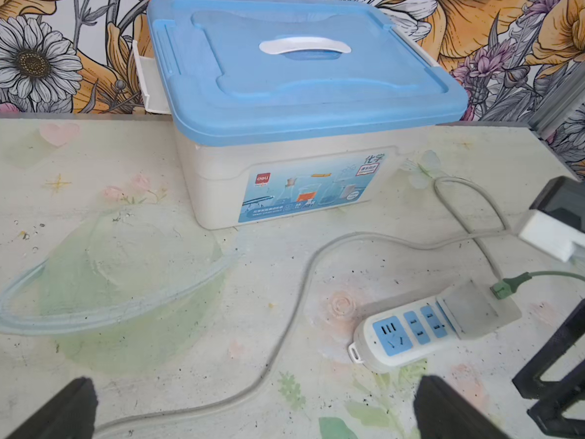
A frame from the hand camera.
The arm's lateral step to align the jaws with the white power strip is 0.161 meters right.
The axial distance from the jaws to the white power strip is 0.201 meters.
